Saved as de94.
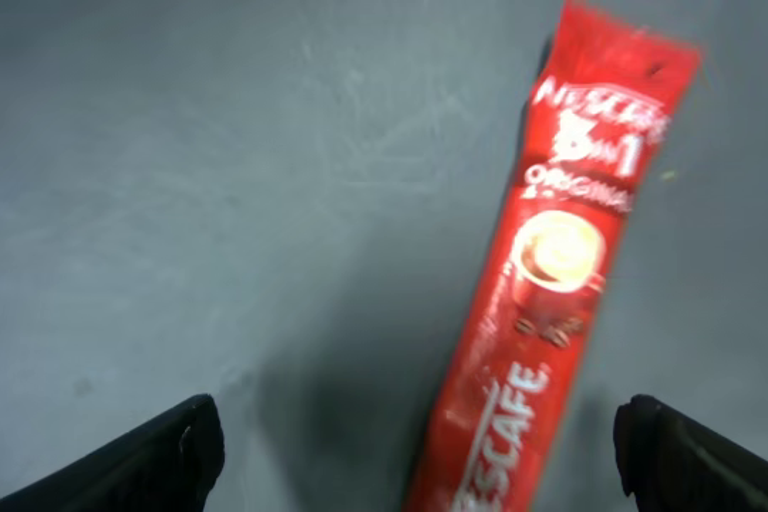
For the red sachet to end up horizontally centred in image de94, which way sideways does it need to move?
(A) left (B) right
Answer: A
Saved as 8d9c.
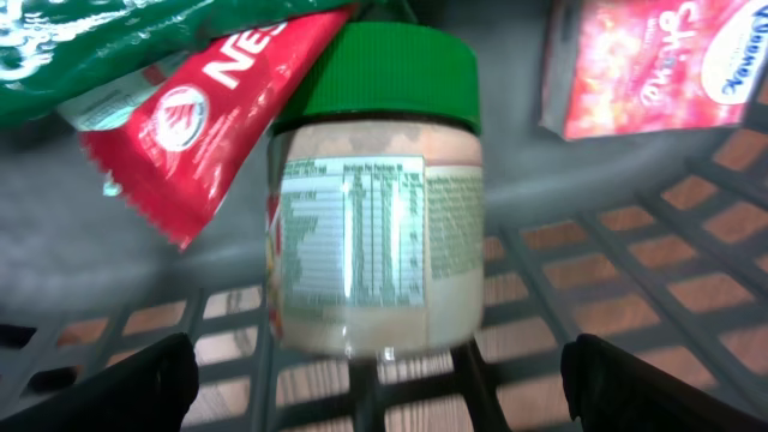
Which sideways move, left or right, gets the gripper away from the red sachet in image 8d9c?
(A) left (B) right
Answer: B
